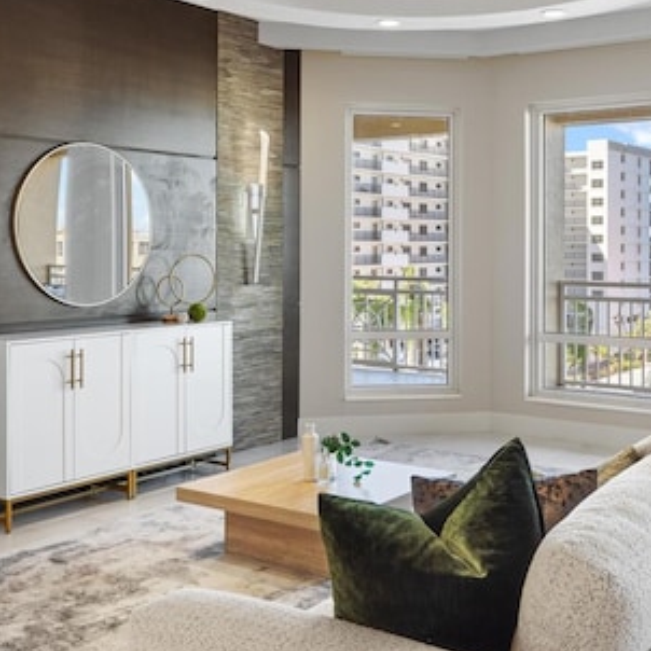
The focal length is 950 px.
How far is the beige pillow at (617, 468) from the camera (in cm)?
222.9
